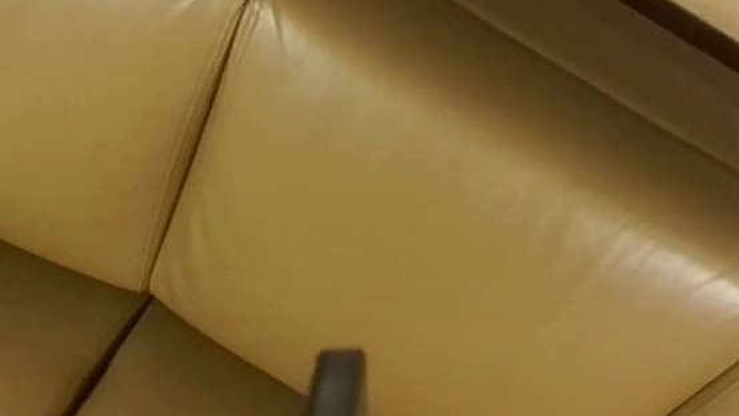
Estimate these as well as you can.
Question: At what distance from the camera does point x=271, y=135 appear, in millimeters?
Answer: ~978 millimeters

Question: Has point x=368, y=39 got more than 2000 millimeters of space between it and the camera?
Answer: nope

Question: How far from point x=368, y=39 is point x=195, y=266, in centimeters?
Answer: ~37.6 centimeters

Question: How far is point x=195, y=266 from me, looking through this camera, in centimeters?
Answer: ~113.8 centimeters

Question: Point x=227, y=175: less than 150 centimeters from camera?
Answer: yep

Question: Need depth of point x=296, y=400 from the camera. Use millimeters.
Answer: ~1263 millimeters

